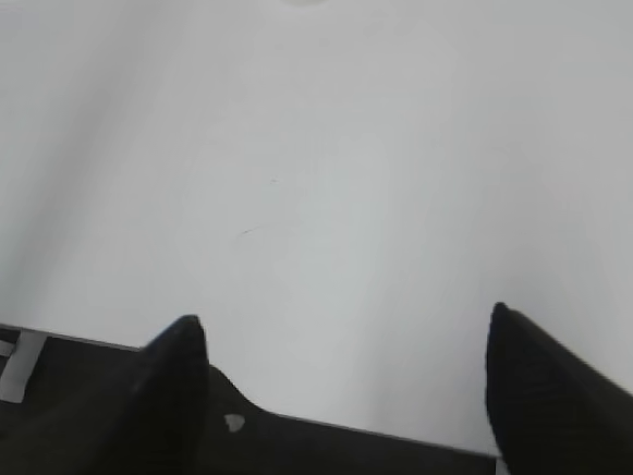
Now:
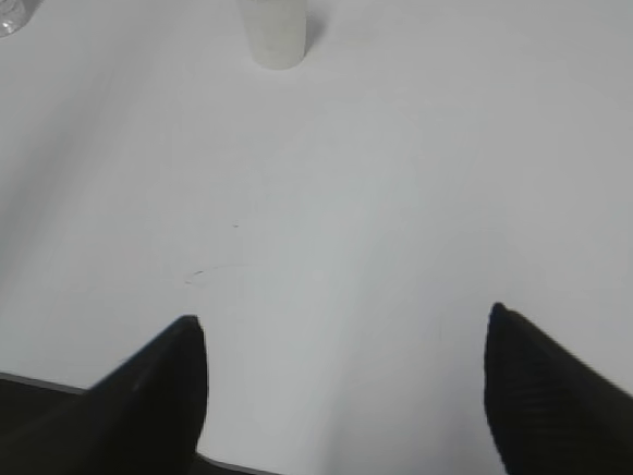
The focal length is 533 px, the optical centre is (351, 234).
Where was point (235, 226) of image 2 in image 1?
[274, 183]
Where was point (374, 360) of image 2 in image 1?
[411, 314]
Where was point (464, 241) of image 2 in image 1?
[501, 191]
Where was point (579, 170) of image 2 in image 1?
[626, 107]
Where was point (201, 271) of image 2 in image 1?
[244, 231]
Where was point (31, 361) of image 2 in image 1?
[99, 320]
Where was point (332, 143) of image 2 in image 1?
[366, 89]
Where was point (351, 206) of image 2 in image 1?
[386, 158]
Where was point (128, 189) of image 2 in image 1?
[168, 149]
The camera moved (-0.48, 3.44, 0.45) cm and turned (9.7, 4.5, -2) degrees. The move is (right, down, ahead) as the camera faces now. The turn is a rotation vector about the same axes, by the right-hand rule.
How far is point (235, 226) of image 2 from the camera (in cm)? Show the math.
Same point in image 1: (274, 183)
Lens distortion: small
Corrected for the turn = (274, 183) rotated by (-9.7, -4.5, 2) degrees = (231, 270)
Parallax in y = 270 - 226 = 44 px
Pixels from centre = 270 - 234 = 36 px
Depth = (focal length * move down - pixels from centre * move ahead) / parallax = (533 * 3.44 - 36 * 0.45) / 44 = (1833.52 - 16.2) / 44 = 1817.32 / 44 = 41.3 cm
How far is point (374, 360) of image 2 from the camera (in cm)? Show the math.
Same point in image 1: (411, 314)
Lens distortion: small
Corrected for the turn = (411, 314) rotated by (-9.7, -4.5, 2) degrees = (366, 410)
Parallax in y = 410 - 360 = 50 px
Pixels from centre = 410 - 234 = 176 px
Depth = (focal length * move down - pixels from centre * move ahead) / parallax = (533 * 3.44 - 176 * 0.45) / 50 = (1833.52 - 79.2) / 50 = 1754.32 / 50 = 35.1 cm
